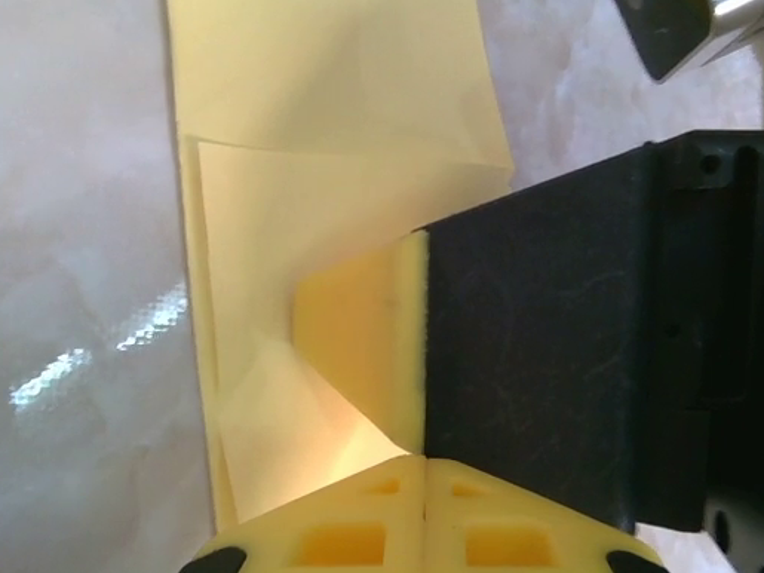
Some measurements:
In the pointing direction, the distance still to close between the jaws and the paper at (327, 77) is 0.072 m.
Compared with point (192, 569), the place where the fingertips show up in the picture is higher.
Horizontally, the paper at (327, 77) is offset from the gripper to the left.
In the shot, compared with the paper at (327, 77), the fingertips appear lower.
